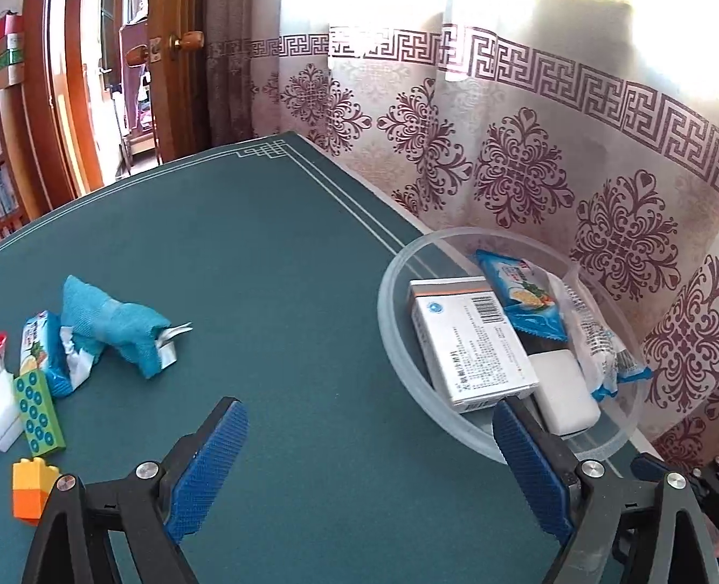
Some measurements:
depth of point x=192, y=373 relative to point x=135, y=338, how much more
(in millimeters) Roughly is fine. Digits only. 28
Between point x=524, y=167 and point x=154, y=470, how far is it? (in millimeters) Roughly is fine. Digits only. 393
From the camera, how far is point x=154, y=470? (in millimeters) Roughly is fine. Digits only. 64
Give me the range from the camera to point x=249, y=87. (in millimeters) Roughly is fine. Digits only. 802
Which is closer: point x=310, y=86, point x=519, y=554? point x=519, y=554
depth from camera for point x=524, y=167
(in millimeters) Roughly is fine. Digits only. 319
